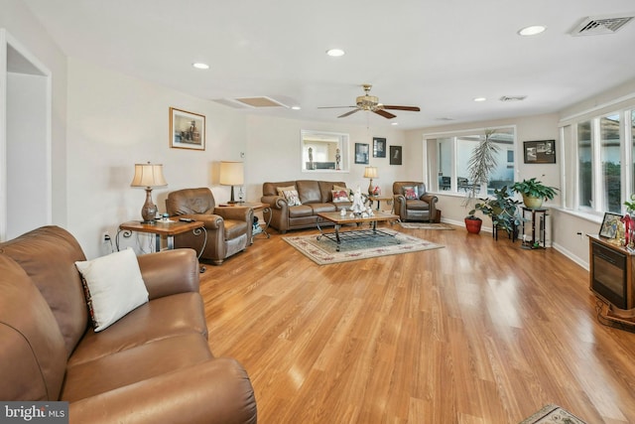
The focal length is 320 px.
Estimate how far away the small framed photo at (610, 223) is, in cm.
295.9
